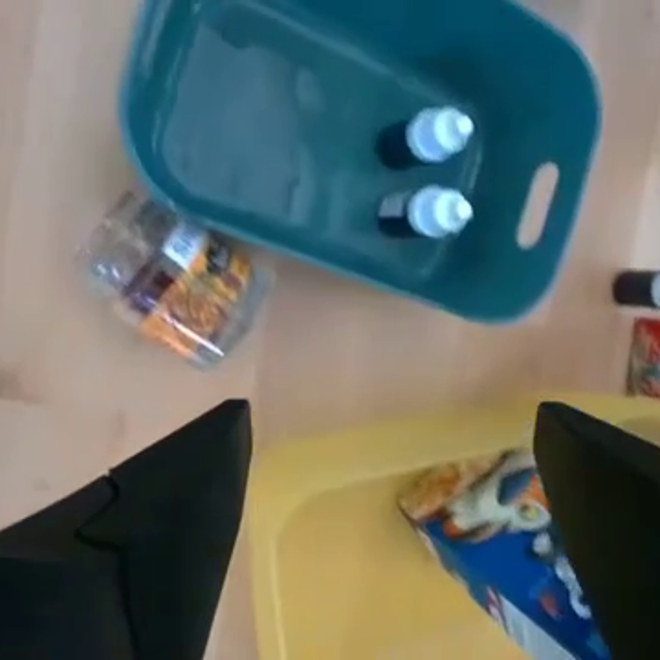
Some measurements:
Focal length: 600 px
**Question:** Across and up/down, how far is the teal tray near [530, 110] from where the TCP is pointing?
A: left by 2.4 inches, up by 2.1 inches
B: left by 2.4 inches, down by 2.1 inches
C: right by 2.4 inches, up by 2.1 inches
D: right by 2.4 inches, down by 2.1 inches
**Answer:** C

**Question:** tcp to the teal tray near [530, 110] along the approach axis, how far
A: 2.8 inches
B: 6.0 inches
**Answer:** B

